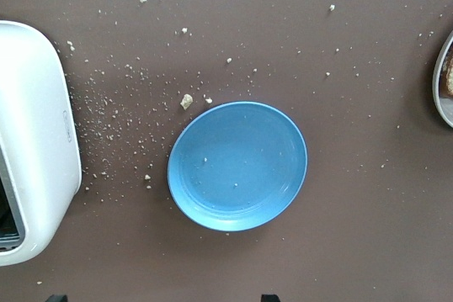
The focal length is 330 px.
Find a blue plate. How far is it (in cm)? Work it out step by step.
Pixel: (238, 160)
Opposite edges: (168, 166), (306, 166)
Apparent size = 306 - 168 = 138 px
Physical size ≈ 19.4 cm
Distance from the camera = focal length · physical size / apparent size = 330 · 19.4 / 138 = 46.4 cm
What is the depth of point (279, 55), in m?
0.417
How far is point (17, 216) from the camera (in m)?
0.301
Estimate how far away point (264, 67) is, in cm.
42.2
